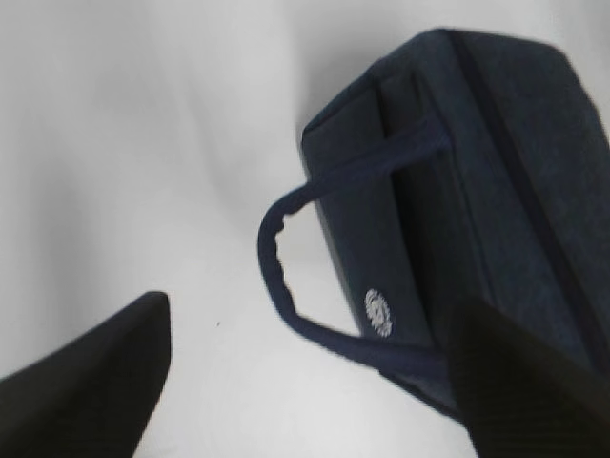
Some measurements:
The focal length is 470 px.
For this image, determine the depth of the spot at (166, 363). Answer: 0.115 m.
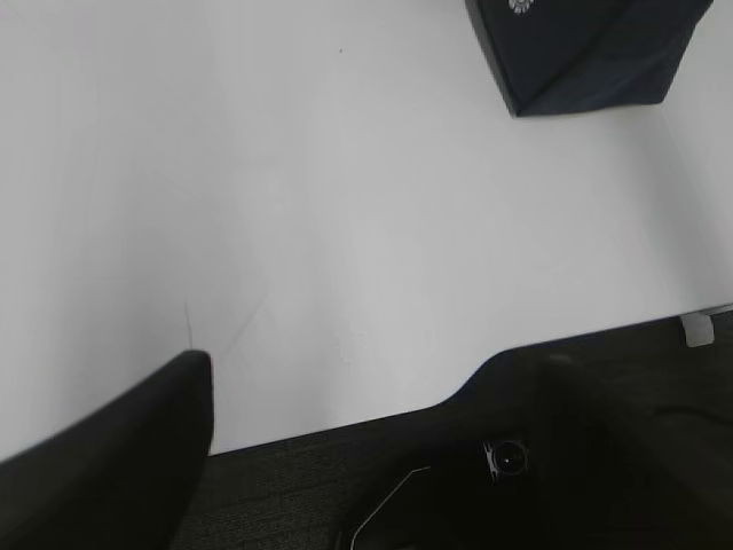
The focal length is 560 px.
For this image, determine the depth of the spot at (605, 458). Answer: 0.089 m.
